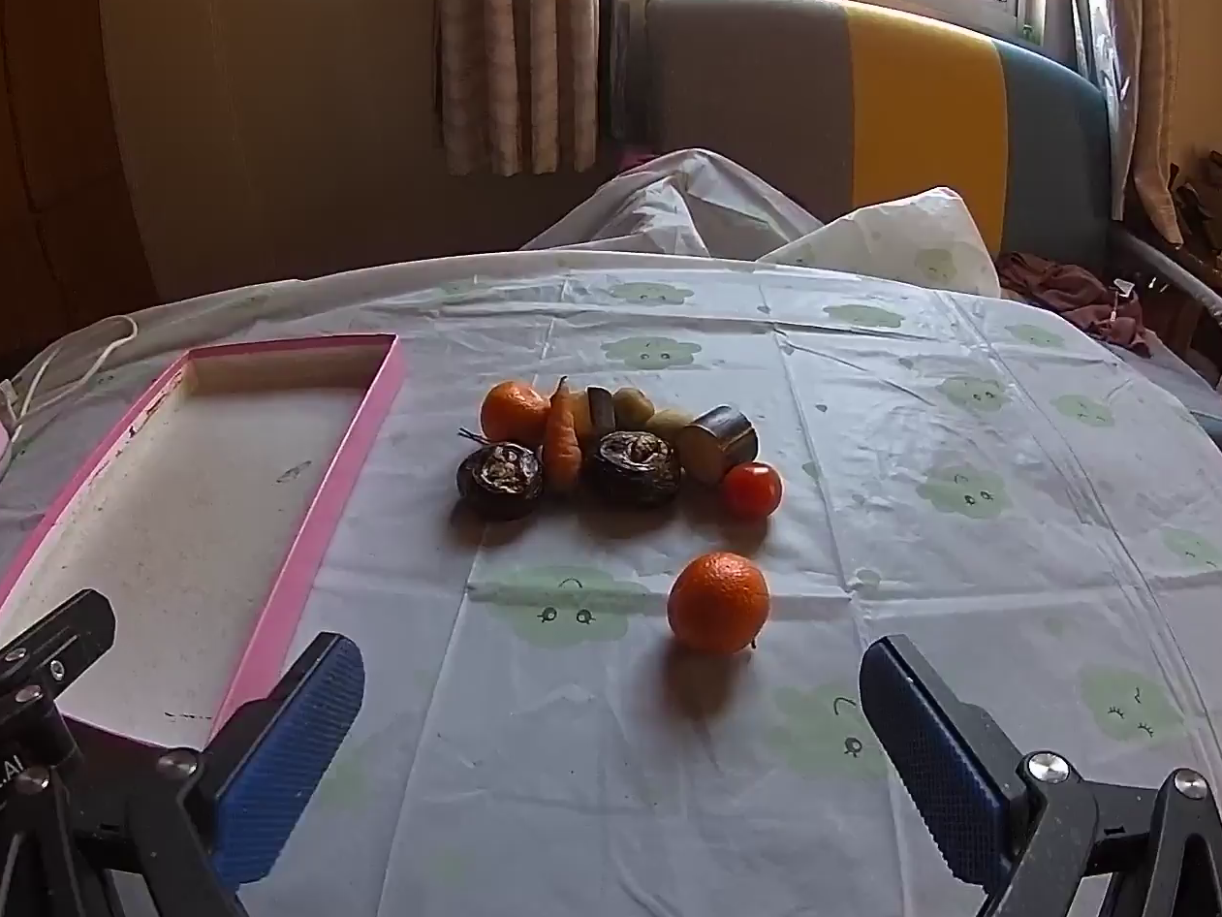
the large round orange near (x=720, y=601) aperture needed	3.6 centimetres
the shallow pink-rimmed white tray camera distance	27.5 centimetres
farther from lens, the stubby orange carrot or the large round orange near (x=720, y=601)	the stubby orange carrot
